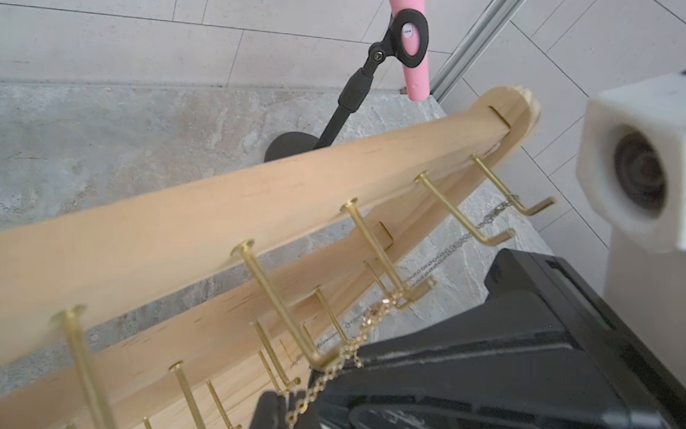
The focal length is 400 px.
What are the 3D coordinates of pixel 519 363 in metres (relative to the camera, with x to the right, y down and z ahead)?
(0.052, 0.042, 0.136)

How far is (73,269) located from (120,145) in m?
0.379

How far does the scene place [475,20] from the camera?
72.1 centimetres

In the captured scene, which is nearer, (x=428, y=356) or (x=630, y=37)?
(x=428, y=356)

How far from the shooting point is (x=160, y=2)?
40.7cm

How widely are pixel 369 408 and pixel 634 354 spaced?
8.3 cm

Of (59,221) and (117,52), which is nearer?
(59,221)

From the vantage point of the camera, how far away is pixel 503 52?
0.731 metres

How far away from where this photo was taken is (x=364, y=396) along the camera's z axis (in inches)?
5.60

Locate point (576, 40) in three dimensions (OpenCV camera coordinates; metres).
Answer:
(0.350, -0.251, 0.650)

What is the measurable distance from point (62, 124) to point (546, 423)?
43.9 cm

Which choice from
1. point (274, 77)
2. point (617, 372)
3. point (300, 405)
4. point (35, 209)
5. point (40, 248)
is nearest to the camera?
point (40, 248)

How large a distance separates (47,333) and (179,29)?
0.460m

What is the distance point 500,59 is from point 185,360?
0.736m

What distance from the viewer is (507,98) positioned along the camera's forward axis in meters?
0.183

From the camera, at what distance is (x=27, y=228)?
2.57 inches

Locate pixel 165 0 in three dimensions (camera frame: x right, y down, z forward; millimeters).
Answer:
(-199, -223, 408)

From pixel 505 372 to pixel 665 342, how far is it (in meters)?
0.049

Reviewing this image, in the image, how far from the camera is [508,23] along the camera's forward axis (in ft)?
2.336

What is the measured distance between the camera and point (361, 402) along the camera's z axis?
14.1 centimetres

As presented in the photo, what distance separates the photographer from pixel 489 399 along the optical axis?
12.8 centimetres

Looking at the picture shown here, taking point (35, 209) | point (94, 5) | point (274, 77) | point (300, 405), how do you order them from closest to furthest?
point (300, 405), point (35, 209), point (94, 5), point (274, 77)

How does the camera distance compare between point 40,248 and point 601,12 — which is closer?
point 40,248
